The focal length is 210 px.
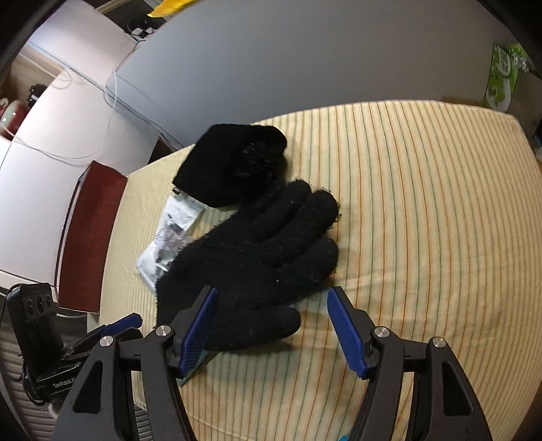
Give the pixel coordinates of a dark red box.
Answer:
(88, 237)

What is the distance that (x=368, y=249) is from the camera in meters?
0.141

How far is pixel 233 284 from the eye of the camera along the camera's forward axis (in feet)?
0.528

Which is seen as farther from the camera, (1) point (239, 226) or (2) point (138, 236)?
(2) point (138, 236)

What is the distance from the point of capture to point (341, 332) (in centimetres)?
8.9

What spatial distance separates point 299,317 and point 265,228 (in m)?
0.073

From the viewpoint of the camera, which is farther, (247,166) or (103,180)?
(103,180)

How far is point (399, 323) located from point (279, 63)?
56.6 centimetres

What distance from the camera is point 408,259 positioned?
125 millimetres

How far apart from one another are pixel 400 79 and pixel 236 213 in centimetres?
56.2

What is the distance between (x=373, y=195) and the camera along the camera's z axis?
0.150 metres

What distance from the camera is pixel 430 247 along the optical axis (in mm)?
119

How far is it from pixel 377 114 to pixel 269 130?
11.2 cm

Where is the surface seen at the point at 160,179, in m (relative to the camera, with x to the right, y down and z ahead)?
(-0.179, -0.089, 0.294)

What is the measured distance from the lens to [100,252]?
0.327 metres

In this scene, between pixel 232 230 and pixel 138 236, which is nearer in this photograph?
pixel 232 230

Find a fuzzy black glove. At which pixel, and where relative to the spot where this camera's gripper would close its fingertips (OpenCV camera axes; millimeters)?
(257, 257), offset (-12, -19, 29)

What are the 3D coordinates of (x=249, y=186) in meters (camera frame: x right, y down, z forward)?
(-0.020, -0.043, 0.179)

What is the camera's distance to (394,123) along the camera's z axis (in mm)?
154

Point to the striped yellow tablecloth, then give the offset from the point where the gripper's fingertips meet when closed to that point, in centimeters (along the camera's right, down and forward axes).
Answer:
(423, 203), offset (11.5, -6.1, 0.0)
